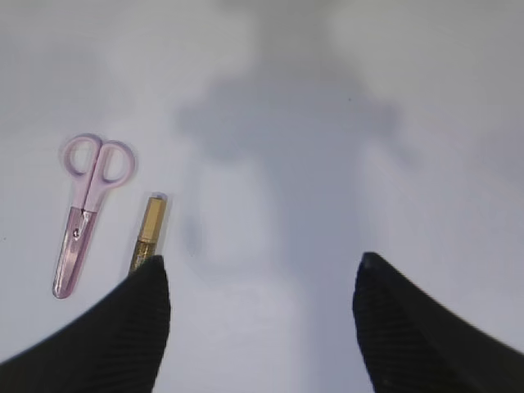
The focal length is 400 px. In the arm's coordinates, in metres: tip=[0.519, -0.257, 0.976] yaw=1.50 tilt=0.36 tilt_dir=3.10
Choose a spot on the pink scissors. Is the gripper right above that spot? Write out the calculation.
Pink scissors: pixel (87, 213)
Going straight down, the gripper lands at: (258, 197)
Offset right in the image: about -0.128 m
Offset up in the image: about -0.010 m
Image right, in the arm's axes = (cos(yaw), sin(yaw)) = (cos(1.50), sin(1.50)) = (0.071, 0.997)
Image up, in the arm's axes = (-sin(yaw), cos(yaw)) = (-0.997, 0.071)
Move = offset right * image right + offset up * image up = -0.128 * (0.071, 0.997) + (-0.010) * (-0.997, 0.071) = (0.001, -0.128) m
New position = tip + move = (0.519, -0.257) + (0.001, -0.128) = (0.520, -0.385) m
Distance to move = sqrt(0.001^2 + (-0.128)^2) = 0.128 m
Lined up (within 0.02 m)? 0.128 >= 0.02, so no
